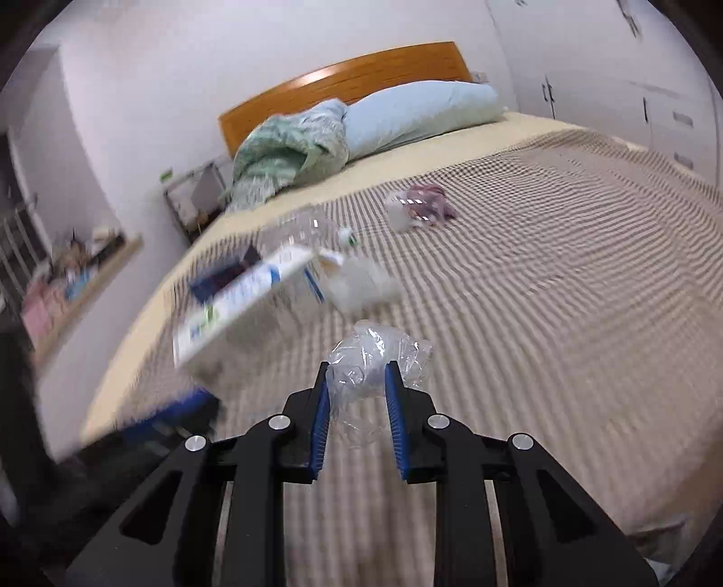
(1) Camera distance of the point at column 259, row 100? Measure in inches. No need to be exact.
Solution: 56
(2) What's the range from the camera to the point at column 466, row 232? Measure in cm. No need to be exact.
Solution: 39
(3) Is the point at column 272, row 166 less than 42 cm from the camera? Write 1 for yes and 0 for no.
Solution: 0
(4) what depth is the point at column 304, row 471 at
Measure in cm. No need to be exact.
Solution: 6
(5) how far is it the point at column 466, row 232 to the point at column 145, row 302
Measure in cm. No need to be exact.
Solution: 160
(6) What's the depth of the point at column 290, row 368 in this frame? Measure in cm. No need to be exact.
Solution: 28
